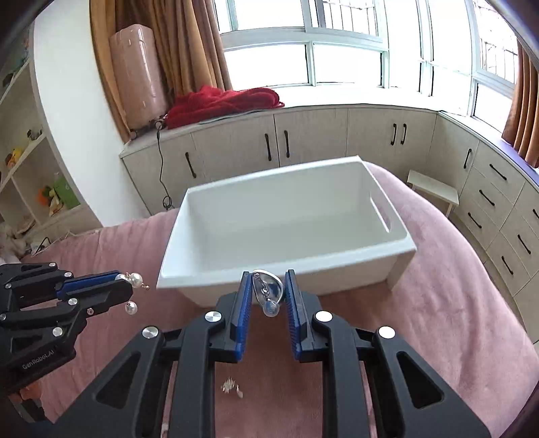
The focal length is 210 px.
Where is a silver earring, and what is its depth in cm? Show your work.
Position in the image: (267, 291)
Edges: (267, 271), (270, 317)
Span in pixels = sqrt((270 - 267)**2 + (317 - 271)**2) = 46 px
Physical span ~ 2.7 cm
Distance from the camera = focal length * physical span / span in pixels = 210 * 2.7 / 46 = 12.3 cm
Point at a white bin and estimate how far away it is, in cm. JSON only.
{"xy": [286, 219], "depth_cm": 36.3}
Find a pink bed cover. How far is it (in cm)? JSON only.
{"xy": [438, 269], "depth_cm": 22.8}
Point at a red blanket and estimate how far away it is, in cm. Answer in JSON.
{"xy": [222, 100], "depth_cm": 76.1}
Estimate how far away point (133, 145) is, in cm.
77.2
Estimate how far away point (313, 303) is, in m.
0.096
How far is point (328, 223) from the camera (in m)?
0.345
